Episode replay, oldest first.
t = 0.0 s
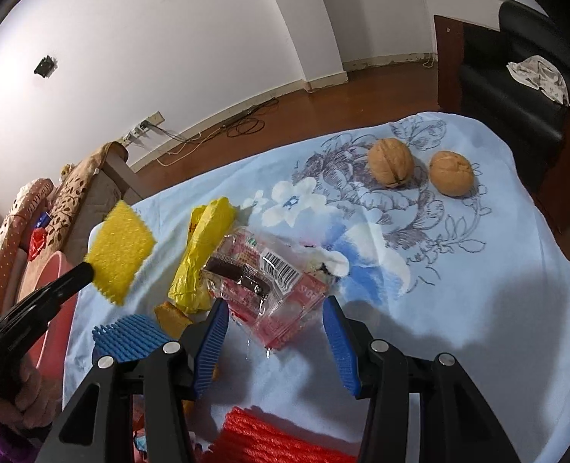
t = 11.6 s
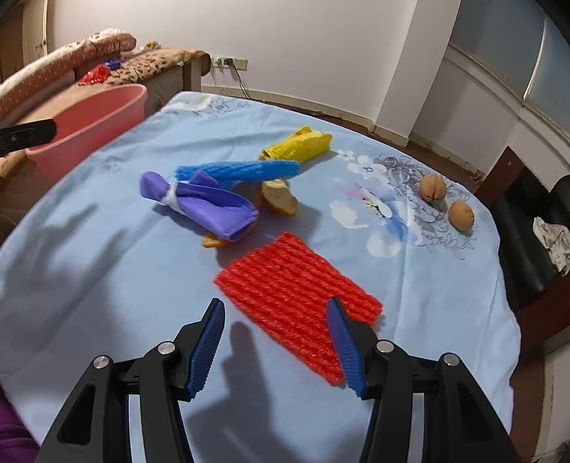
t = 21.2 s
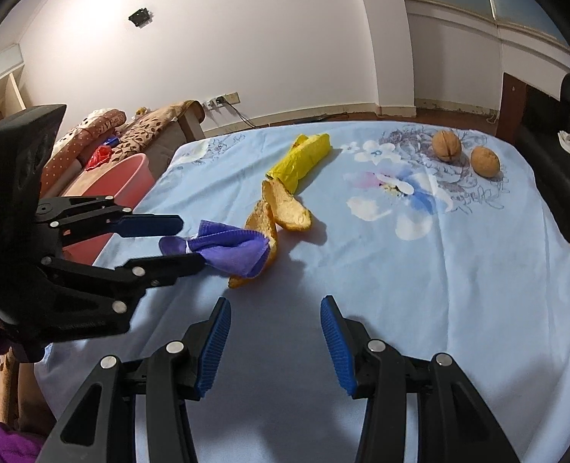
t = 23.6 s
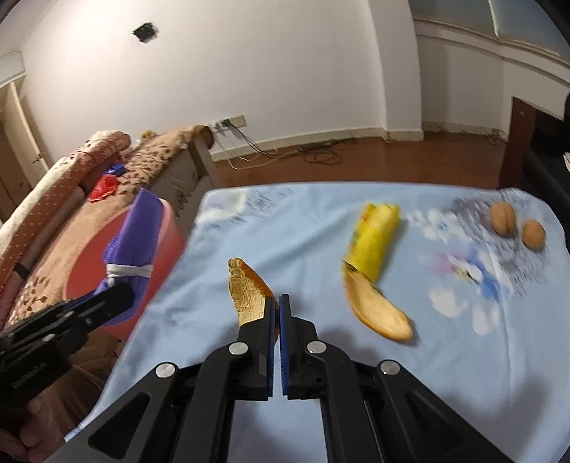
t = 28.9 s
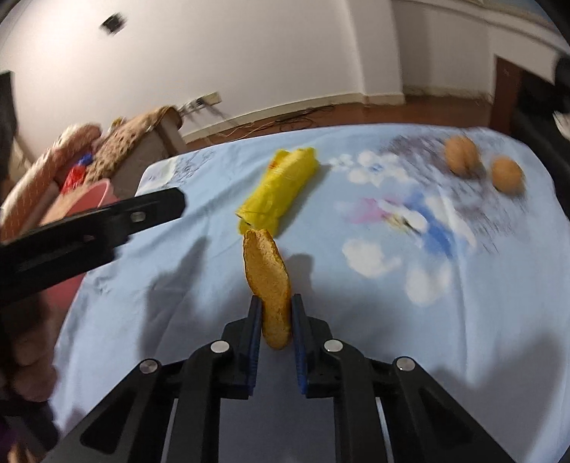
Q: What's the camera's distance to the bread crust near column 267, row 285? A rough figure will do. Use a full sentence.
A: Looking through the camera, the bread crust near column 267, row 285 is about 126 mm away.
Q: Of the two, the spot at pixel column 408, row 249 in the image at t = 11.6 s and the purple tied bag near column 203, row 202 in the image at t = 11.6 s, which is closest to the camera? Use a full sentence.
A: Comparing how far the spot at pixel column 408, row 249 in the image at t = 11.6 s and the purple tied bag near column 203, row 202 in the image at t = 11.6 s are from the camera, the nearer is the purple tied bag near column 203, row 202 in the image at t = 11.6 s.
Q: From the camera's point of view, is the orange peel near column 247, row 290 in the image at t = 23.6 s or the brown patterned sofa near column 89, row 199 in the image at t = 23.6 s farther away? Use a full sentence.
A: Of the brown patterned sofa near column 89, row 199 in the image at t = 23.6 s and the orange peel near column 247, row 290 in the image at t = 23.6 s, the more remote from the camera is the brown patterned sofa.
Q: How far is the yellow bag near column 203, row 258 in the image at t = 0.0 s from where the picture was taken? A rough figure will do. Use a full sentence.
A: In camera coordinates, the yellow bag near column 203, row 258 in the image at t = 0.0 s has a depth of 169 mm.
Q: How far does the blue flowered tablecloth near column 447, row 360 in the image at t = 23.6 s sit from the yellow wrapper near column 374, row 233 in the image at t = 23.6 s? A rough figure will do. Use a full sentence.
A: In the real scene, the yellow wrapper near column 374, row 233 in the image at t = 23.6 s and the blue flowered tablecloth near column 447, row 360 in the image at t = 23.6 s are separated by 130 mm, point to point.
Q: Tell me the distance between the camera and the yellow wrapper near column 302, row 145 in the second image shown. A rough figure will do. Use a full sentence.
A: The yellow wrapper near column 302, row 145 in the second image shown lies at roughly 234 mm from the camera.
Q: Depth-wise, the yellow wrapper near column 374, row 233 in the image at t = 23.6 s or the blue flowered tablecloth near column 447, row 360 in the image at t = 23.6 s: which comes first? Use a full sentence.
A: Of the yellow wrapper near column 374, row 233 in the image at t = 23.6 s and the blue flowered tablecloth near column 447, row 360 in the image at t = 23.6 s, the camera is closer to the blue flowered tablecloth.
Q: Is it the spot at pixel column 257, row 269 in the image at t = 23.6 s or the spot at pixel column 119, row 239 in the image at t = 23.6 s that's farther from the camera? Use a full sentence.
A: Measured from the camera, the farther of the spot at pixel column 257, row 269 in the image at t = 23.6 s and the spot at pixel column 119, row 239 in the image at t = 23.6 s is the spot at pixel column 257, row 269 in the image at t = 23.6 s.
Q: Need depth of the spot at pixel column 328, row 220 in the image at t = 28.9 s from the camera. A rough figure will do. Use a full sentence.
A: From the lens, the spot at pixel column 328, row 220 in the image at t = 28.9 s is about 174 mm away.
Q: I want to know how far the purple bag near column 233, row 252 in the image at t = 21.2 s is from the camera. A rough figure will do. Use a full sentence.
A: In camera coordinates, the purple bag near column 233, row 252 in the image at t = 21.2 s has a depth of 153 mm.
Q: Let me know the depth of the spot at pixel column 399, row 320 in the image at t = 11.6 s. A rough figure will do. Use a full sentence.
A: Seen from the camera, the spot at pixel column 399, row 320 in the image at t = 11.6 s lies at a depth of 151 mm.
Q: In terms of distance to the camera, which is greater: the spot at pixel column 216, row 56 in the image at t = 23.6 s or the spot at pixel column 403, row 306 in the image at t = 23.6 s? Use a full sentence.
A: Between the spot at pixel column 216, row 56 in the image at t = 23.6 s and the spot at pixel column 403, row 306 in the image at t = 23.6 s, the one lying at greater depth is the spot at pixel column 216, row 56 in the image at t = 23.6 s.
